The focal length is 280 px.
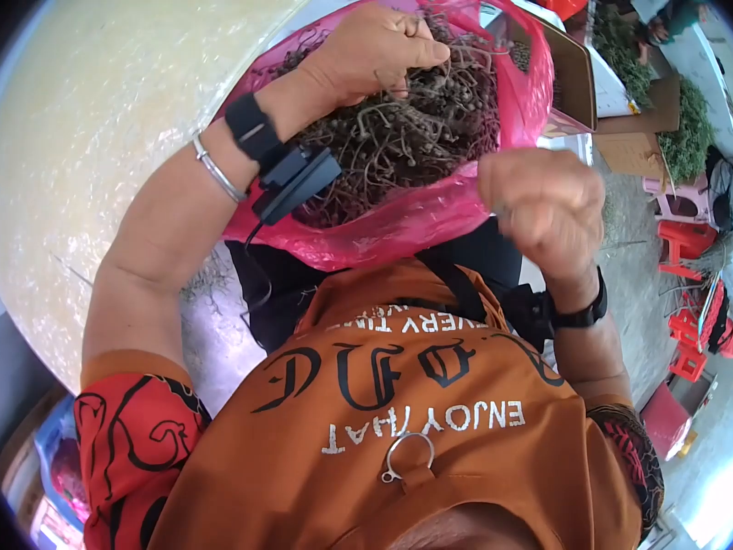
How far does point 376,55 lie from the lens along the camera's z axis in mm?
141

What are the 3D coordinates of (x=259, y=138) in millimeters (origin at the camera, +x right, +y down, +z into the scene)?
(-70, -89, 159)

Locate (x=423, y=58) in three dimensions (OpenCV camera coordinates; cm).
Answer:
(4.1, -16.2, 16.1)

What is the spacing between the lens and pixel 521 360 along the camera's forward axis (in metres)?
0.180

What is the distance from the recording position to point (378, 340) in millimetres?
212

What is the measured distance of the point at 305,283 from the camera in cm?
37.8

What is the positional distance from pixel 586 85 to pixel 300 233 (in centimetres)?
53.0

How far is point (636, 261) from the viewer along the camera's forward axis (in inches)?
43.62

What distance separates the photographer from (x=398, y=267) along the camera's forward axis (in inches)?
14.67

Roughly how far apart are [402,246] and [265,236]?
0.129 metres

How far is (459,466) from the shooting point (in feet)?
0.395

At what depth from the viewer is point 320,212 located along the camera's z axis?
0.972 ft

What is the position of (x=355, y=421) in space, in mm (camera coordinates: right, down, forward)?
(-7, 85, 148)

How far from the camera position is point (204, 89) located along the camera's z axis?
16.9 centimetres

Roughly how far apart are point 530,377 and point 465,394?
2.21 inches
